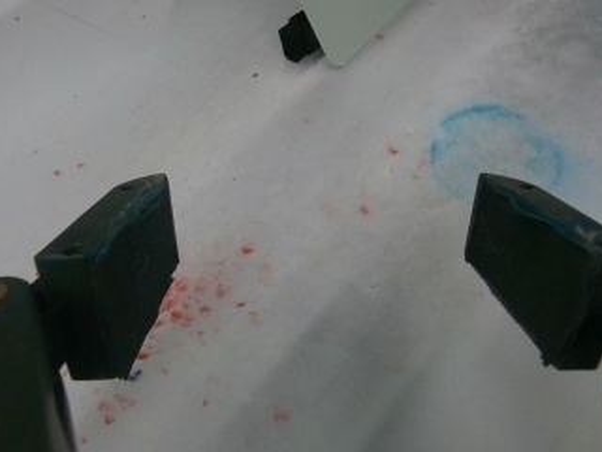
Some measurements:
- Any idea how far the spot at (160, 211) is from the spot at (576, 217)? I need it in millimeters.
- around 90mm
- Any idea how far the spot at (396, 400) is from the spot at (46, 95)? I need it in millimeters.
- around 242mm
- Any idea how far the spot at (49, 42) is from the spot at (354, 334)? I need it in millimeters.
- around 268mm
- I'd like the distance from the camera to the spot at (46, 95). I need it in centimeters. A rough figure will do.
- around 23cm
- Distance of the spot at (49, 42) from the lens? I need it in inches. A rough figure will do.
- around 10in
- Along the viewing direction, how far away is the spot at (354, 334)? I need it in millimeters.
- around 129mm
